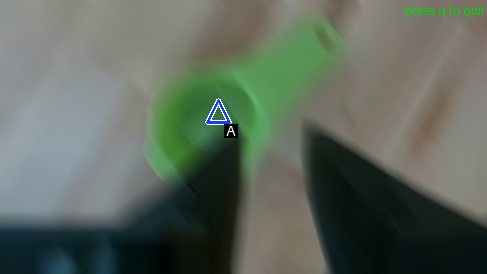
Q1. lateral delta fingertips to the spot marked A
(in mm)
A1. About 27 mm left, I think.

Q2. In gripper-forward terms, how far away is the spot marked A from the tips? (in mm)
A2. 133 mm more.

